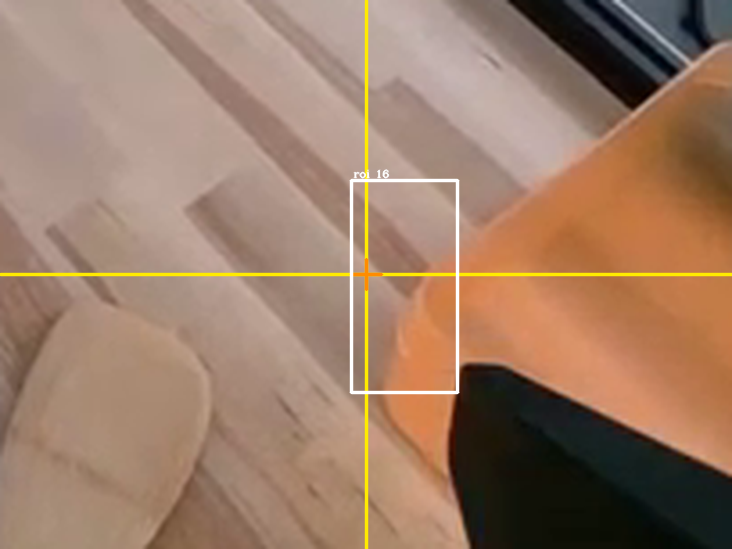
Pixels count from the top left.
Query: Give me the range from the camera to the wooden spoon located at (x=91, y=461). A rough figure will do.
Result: 373 mm
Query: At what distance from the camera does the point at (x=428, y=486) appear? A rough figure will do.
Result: 407 mm
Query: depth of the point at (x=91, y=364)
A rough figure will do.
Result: 388 mm
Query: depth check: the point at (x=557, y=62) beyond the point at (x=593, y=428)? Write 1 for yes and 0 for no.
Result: 1
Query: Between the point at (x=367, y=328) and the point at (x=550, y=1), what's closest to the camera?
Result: The point at (x=367, y=328)
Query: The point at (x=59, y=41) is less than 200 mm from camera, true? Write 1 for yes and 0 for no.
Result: 0
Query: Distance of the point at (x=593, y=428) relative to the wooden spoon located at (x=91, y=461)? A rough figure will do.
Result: 301 mm
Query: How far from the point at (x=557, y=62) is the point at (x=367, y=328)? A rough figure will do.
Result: 158 mm
